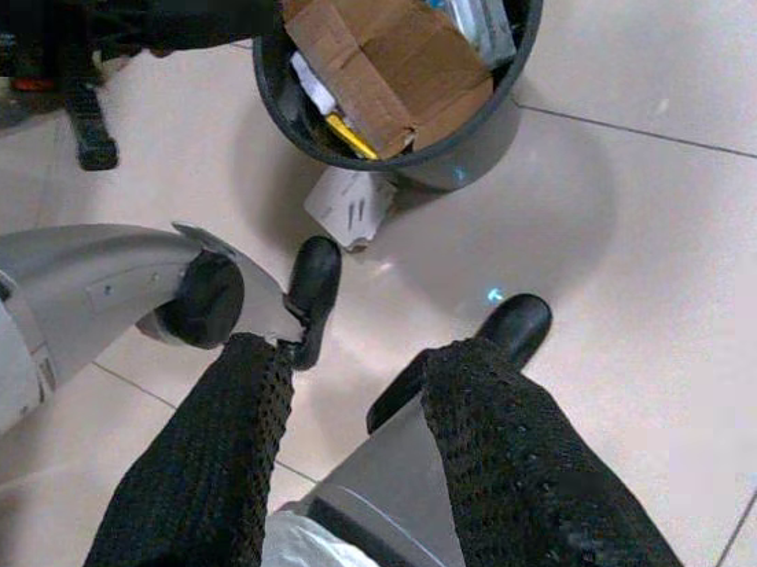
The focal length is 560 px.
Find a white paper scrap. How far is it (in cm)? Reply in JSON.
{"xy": [348, 206], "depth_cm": 67.0}
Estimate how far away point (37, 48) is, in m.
0.222
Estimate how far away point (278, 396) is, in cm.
9.2
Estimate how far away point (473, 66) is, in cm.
47.7
